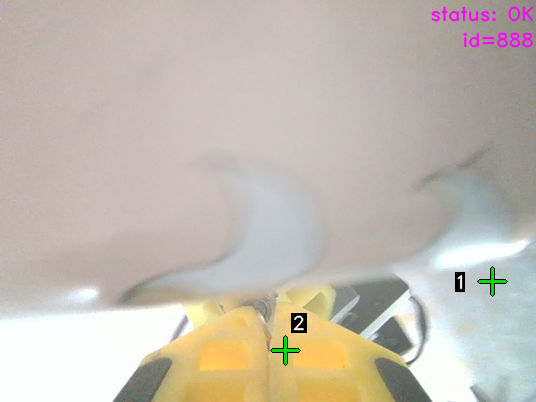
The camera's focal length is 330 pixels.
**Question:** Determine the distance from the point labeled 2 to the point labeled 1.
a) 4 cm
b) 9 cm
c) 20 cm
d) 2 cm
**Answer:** c

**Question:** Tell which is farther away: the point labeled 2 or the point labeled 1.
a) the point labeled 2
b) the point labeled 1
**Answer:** b

